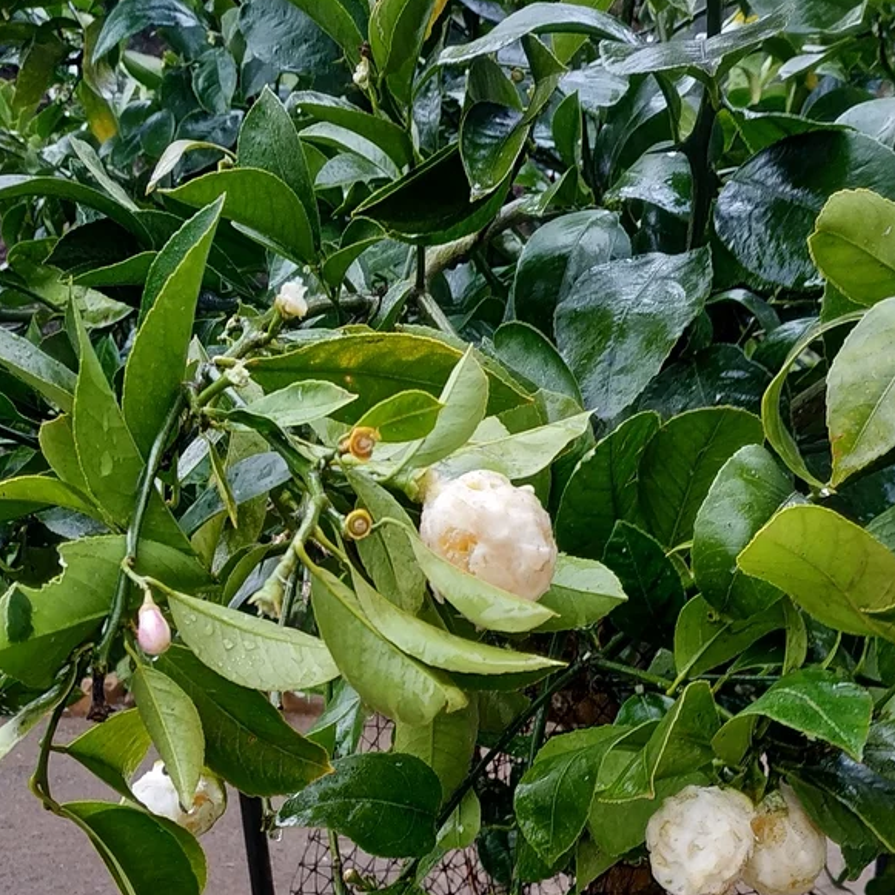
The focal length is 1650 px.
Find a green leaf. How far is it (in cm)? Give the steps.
Location: (167, 328)
Edges: (137, 447), (202, 210)
Apparent span = √((202 − 137)² + (447 − 210)²) = 246 px
Real span ≈ 9.8 cm
Depth = focal length × real span ÷ apparent span = 1650 × 9.8 ÷ 246 = 65.7 cm
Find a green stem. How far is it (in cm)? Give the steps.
Location: (136, 533)
Edges: (97, 672), (182, 388)
Apparent span = √((182 − 97)² + (672 − 388)²) = 296 px
Real span ≈ 12.0 cm
Depth = focal length × real span ÷ apparent span = 1650 × 12.0 ÷ 296 = 66.9 cm
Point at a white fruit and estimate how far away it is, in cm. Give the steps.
Location: (492, 532)
Edges: (433, 490), (552, 576)
Apparent span = √((552 − 433)² + (576 − 490)²) = 147 px
Real span ≈ 5.4 cm
Depth = focal length × real span ÷ apparent span = 1650 × 5.4 ÷ 147 = 60.6 cm
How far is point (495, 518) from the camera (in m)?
0.599
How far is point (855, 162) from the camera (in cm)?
85.0
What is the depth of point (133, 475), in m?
0.672
